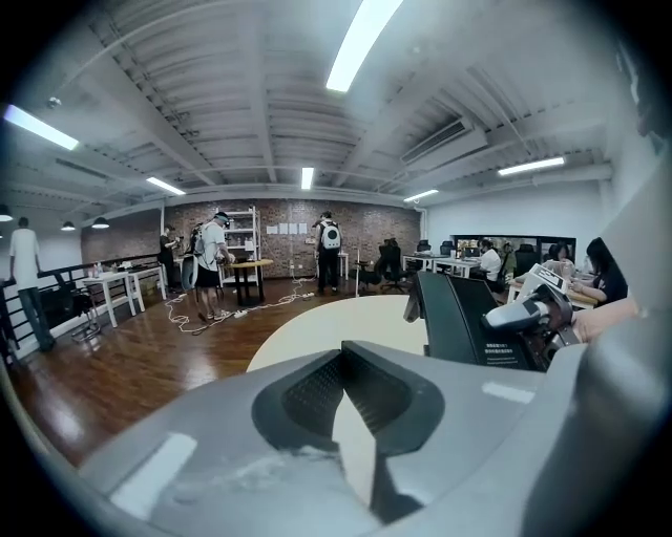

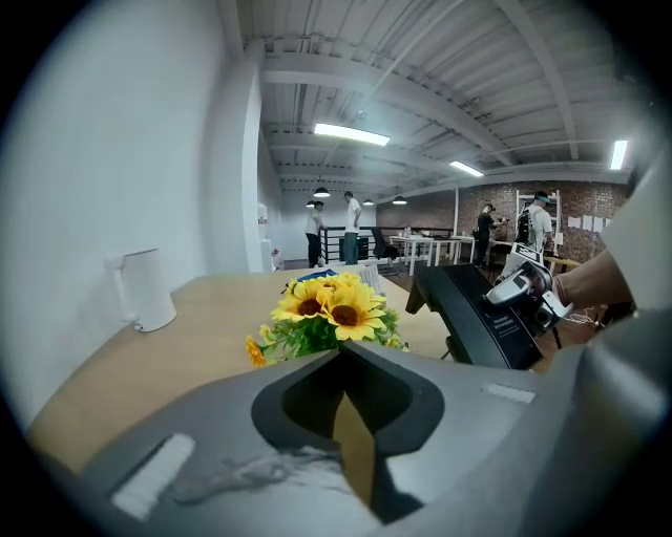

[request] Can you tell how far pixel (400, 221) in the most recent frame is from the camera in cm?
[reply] 568 cm.
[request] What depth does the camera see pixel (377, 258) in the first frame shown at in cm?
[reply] 514 cm.
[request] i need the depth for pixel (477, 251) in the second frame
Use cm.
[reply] 347 cm.
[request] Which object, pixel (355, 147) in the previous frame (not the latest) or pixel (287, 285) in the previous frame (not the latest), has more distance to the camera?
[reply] Pixel (287, 285) in the previous frame (not the latest).
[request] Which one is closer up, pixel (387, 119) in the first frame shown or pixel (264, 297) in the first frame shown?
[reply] Pixel (387, 119) in the first frame shown.
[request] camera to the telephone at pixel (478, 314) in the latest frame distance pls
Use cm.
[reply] 16 cm.
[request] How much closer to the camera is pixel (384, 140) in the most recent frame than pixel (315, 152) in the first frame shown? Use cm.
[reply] 82 cm.
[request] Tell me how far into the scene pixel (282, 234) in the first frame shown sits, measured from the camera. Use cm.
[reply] 423 cm.
